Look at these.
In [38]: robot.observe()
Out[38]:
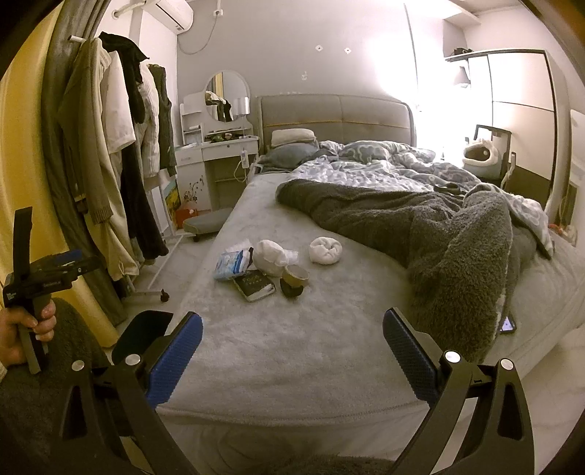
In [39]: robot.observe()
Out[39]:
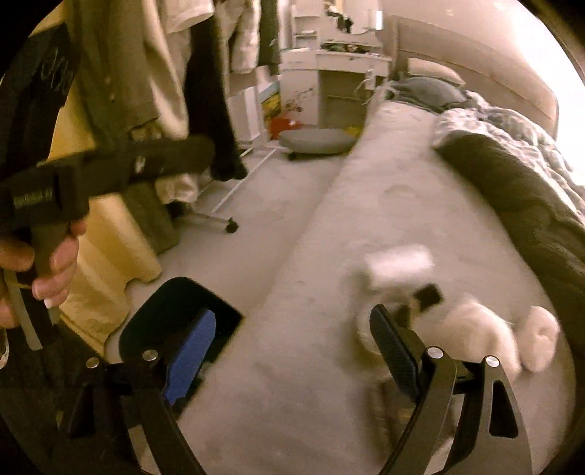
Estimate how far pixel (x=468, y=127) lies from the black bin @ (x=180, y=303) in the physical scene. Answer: 97.9 cm.
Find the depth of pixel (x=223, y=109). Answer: 48.1 cm.
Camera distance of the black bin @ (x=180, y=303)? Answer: 36.4 cm.
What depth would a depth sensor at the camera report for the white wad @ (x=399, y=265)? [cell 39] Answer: 17.3 cm.
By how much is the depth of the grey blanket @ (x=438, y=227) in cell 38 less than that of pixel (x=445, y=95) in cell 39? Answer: 39.7 cm.
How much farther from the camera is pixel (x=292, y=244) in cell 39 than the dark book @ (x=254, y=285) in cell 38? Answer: 45.3 cm.
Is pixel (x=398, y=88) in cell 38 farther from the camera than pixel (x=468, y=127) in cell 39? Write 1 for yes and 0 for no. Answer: 1
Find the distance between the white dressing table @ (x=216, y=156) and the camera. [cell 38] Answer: 171.8 cm.
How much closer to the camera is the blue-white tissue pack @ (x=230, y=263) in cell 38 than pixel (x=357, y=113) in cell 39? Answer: 100.9 cm.
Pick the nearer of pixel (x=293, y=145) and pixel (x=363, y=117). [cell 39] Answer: Pixel (x=293, y=145).
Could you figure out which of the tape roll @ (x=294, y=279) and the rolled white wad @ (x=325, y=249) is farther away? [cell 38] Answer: The rolled white wad.
